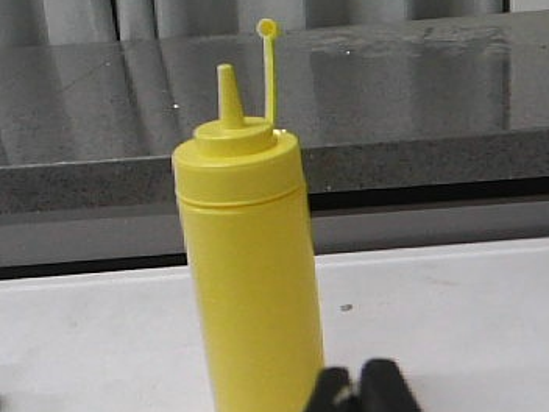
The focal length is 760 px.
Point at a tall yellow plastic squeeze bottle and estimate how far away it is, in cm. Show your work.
Position in the image: (239, 167)
Edge pixels: (187, 252), (309, 231)
Apparent span = √((309 − 187)² + (252 − 231)²) = 124 px
Physical span ≈ 5.8 cm
Distance = focal length × physical span ÷ apparent span = 760 × 5.8 ÷ 124 = 35.5 cm
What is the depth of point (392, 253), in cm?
60.2
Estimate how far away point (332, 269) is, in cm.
58.6
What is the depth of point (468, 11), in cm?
114.7
